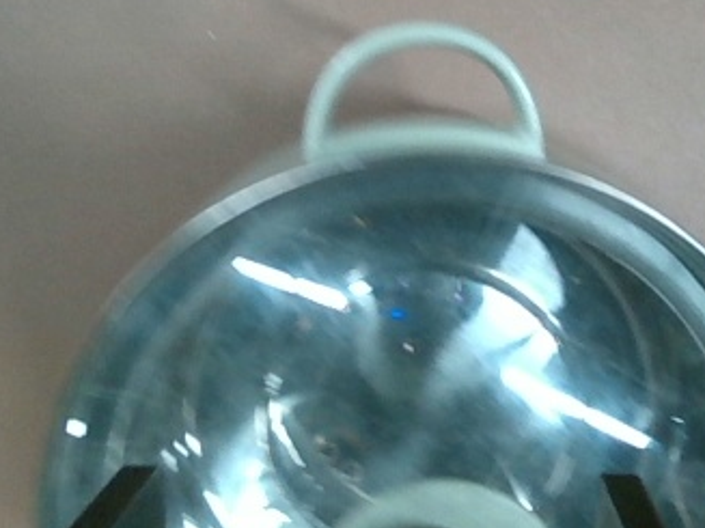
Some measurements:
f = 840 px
The range offset of point (x=468, y=14) beyond point (x=330, y=220) is 106mm.
Relative to the camera, point (x=35, y=289) sits at a depth of 391mm.
Comparing point (x=218, y=46) with point (x=240, y=229), the object at greater depth is point (x=218, y=46).
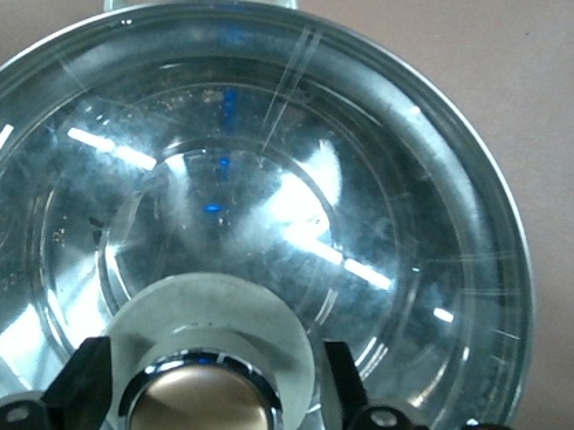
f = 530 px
The range offset of point (x=547, y=88) beyond the brass knob at pixel (x=201, y=422) is 187mm.
Relative to the camera, point (x=291, y=87) sits at a depth of 207mm.
Comparing point (x=40, y=202) with point (x=565, y=66), the object at greater depth is point (x=565, y=66).
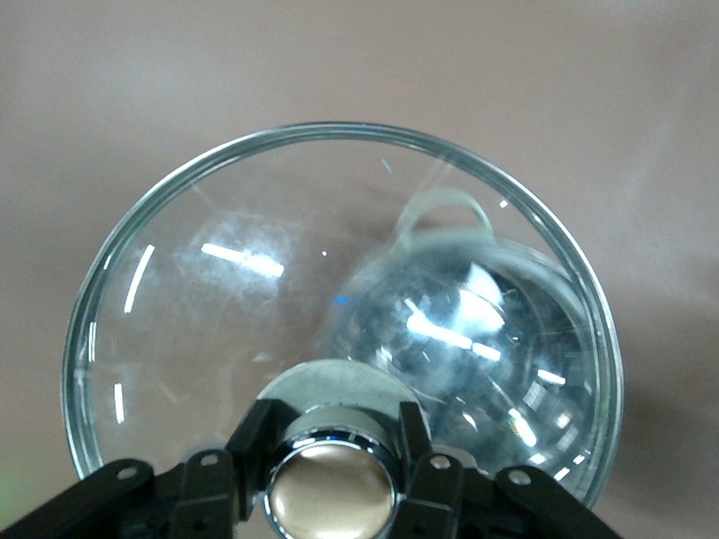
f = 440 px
The range offset of point (x=240, y=74) beyond the pot at pixel (x=472, y=326) is 223mm.
Relative to the camera, point (x=157, y=149) sits at a depth of 460mm.
Comparing point (x=478, y=35) with point (x=393, y=390), the object at greater depth is point (x=478, y=35).
